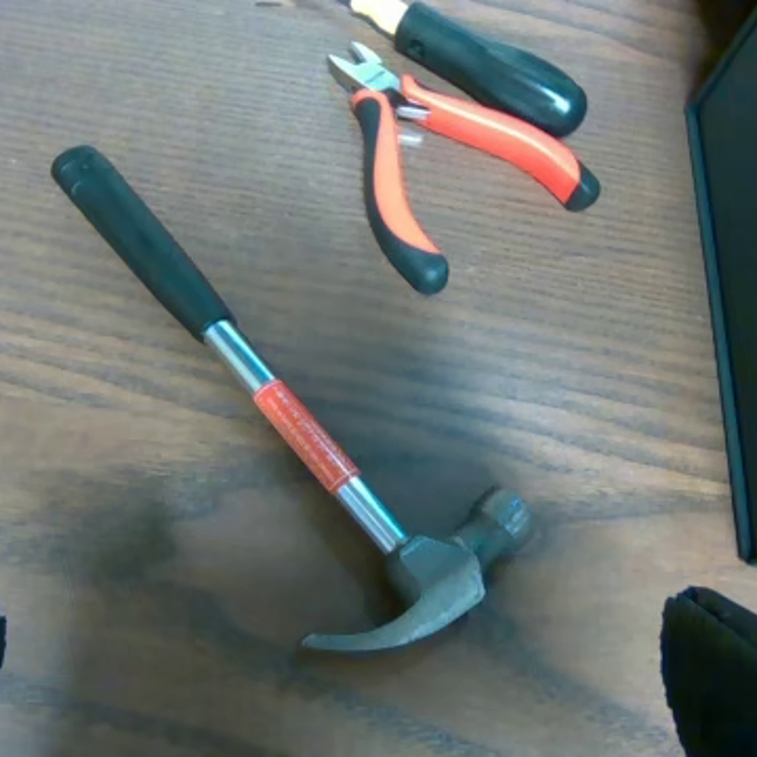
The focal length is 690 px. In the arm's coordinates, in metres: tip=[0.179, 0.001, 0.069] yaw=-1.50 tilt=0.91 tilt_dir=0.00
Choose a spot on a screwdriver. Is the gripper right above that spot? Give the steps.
Screwdriver: at (514, 83)
Going straight down, the gripper lands at: (301, 659)
Gap right in the image ~ 0.070 m
Gap up in the image ~ 0.191 m
Image right, in the arm's axes = (cos(yaw), sin(yaw)) = (cos(-1.50), sin(-1.50)) = (0.071, -0.997)
Image up, in the arm's axes = (-sin(yaw), cos(yaw)) = (0.997, 0.071)
Move = gap right * image right + gap up * image up = 0.070 * (0.071, -0.997) + 0.191 * (0.997, 0.071) = (0.195, -0.056) m
New position = tip + move = (0.179, 0.001) + (0.195, -0.056) = (0.374, -0.055) m
Distance to move = sqrt(0.195**2 + (-0.056)**2) = 0.203 m
Lined up (within 0.02 m)? 0.203 >= 0.02, so no
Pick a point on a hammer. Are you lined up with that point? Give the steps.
Hammer: at (436, 566)
Going straight down, the gripper lands at: (301, 659)
Gap right in the image ~ 0.032 m
Gap up in the image ~ 0.021 m
Image right, in the arm's axes = (cos(yaw), sin(yaw)) = (cos(-1.50), sin(-1.50)) = (0.071, -0.997)
Image up, in the arm's axes = (-sin(yaw), cos(yaw)) = (0.997, 0.071)
Move = gap right * image right + gap up * image up = 0.032 * (0.071, -0.997) + 0.021 * (0.997, 0.071) = (0.023, -0.030) m
New position = tip + move = (0.179, 0.001) + (0.023, -0.030) = (0.202, -0.029) m
Distance to move = sqrt(0.023**2 + (-0.030)**2) = 0.038 m
Lined up (within 0.02 m)? 0.038 >= 0.02, so no
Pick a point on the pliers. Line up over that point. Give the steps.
Pliers: at (394, 95)
Going straight down, the gripper lands at: (301, 659)
Gap right in the image ~ 0.027 m
Gap up in the image ~ 0.186 m
Image right, in the arm's axes = (cos(yaw), sin(yaw)) = (cos(-1.50), sin(-1.50)) = (0.071, -0.997)
Image up, in the arm's axes = (-sin(yaw), cos(yaw)) = (0.997, 0.071)
Move = gap right * image right + gap up * image up = 0.027 * (0.071, -0.997) + 0.186 * (0.997, 0.071) = (0.187, -0.014) m
New position = tip + move = (0.179, 0.001) + (0.187, -0.014) = (0.366, -0.013) m
Distance to move = sqrt(0.187**2 + (-0.014)**2) = 0.188 m
Lined up before moving (within 0.02 m)? 0.188 >= 0.02, so no
